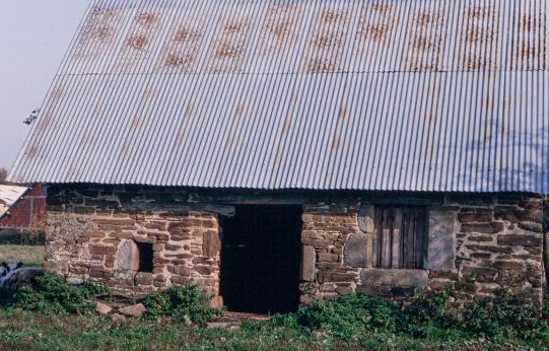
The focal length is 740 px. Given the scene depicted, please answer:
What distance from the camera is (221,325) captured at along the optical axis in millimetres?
12169

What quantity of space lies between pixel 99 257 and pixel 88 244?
324mm

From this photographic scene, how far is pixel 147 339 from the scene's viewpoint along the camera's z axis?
1057 cm

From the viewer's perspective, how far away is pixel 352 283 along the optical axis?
12505 millimetres

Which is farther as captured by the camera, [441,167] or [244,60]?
[244,60]

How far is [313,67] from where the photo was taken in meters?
14.8

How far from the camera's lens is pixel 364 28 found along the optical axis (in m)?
15.4

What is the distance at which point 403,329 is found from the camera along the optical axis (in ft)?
38.7

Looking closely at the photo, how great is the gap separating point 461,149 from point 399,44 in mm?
3218

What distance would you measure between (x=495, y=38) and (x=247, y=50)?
5.00m

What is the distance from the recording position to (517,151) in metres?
12.3

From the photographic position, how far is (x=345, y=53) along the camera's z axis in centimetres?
1492

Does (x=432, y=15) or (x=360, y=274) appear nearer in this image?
(x=360, y=274)

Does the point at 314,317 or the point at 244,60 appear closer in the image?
the point at 314,317

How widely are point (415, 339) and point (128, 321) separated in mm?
4767

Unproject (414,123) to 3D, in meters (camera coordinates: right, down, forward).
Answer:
(2.52, -0.94, 13.27)

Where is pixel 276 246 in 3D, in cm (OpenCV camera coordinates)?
(5, 156, 1628)

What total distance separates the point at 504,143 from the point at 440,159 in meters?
1.13

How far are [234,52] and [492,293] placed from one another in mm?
7241

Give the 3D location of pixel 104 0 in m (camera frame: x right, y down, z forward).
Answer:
(-3.96, -4.06, 17.50)

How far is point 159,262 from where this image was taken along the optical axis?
1343 cm
